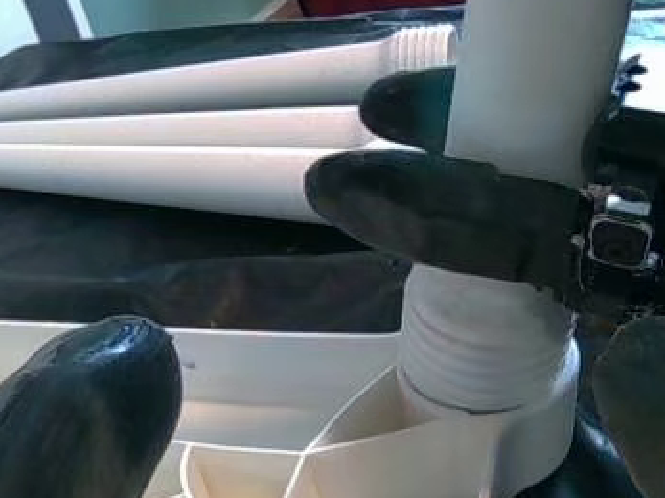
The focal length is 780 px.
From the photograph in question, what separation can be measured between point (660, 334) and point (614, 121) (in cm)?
9.5

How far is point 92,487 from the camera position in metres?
0.074

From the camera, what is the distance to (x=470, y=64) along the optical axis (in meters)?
0.187

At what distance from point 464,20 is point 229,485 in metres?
0.136

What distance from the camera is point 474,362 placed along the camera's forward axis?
0.208 m

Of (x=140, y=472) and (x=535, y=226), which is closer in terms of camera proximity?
(x=140, y=472)

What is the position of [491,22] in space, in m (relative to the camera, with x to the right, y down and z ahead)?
(0.035, -0.051, 0.179)

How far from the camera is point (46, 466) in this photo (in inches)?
2.67

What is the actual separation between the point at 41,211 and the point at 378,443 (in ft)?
0.924

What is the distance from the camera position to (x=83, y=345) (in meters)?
0.086

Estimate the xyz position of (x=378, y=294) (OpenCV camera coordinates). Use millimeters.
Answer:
(18, 17, 302)

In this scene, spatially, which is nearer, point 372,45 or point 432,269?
point 432,269

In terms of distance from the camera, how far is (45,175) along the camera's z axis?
0.420m

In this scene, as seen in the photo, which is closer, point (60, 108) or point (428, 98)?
point (428, 98)

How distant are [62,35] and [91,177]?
49.6cm

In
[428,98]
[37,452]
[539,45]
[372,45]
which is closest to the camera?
[37,452]

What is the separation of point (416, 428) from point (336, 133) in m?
0.197

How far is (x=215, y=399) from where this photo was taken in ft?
0.877

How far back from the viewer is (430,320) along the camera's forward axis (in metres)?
0.211

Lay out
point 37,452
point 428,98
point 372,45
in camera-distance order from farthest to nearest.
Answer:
point 372,45, point 428,98, point 37,452

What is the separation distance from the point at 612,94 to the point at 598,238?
1.40 inches

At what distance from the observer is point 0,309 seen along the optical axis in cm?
34.1

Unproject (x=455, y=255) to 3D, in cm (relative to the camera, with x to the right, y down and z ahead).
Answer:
(2.9, 0.2, 19.1)
